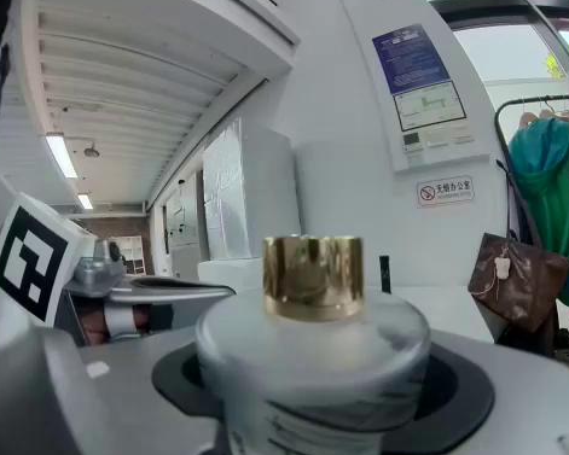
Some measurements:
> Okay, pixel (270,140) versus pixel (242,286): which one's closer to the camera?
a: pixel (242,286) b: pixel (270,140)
a
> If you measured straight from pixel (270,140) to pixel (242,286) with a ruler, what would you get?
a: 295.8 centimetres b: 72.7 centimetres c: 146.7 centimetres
b
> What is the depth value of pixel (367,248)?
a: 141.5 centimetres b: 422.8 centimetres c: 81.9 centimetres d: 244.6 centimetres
c
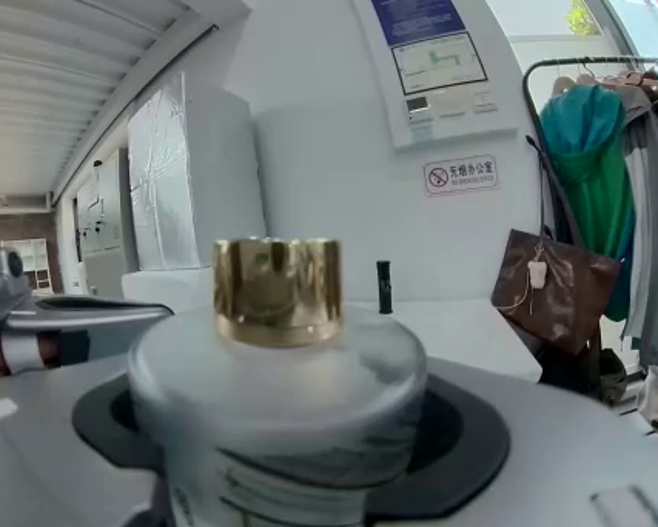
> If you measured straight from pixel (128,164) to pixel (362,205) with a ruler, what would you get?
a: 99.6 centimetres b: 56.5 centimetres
a
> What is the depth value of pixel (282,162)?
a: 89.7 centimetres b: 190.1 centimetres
a
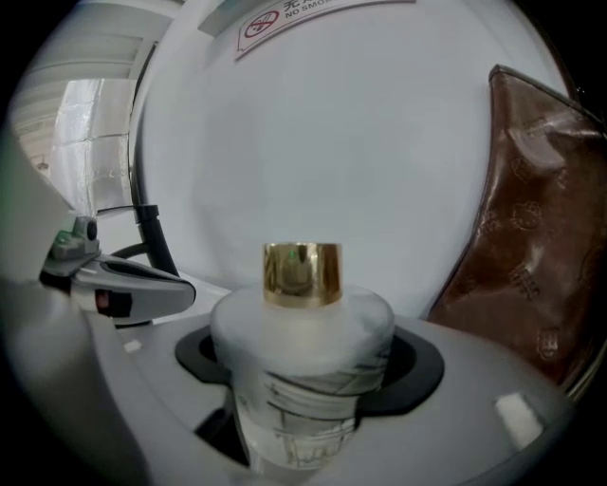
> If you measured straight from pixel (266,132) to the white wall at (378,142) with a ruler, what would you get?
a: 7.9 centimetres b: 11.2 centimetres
b
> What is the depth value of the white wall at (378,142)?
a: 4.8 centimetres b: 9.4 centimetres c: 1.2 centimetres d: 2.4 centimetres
b
